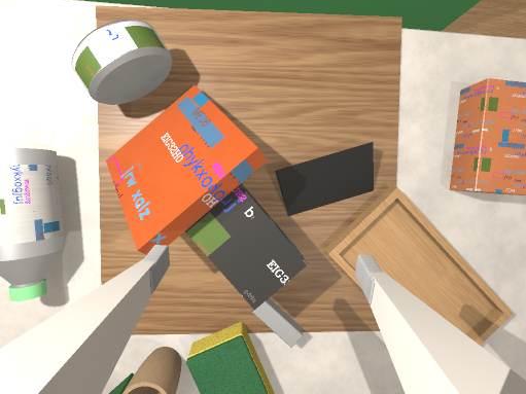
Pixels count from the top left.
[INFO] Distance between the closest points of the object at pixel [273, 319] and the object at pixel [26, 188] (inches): 8.2in
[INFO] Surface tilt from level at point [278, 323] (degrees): 1 deg
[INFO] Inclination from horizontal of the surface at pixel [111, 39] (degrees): 11 deg
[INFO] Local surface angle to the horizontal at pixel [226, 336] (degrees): 89 deg
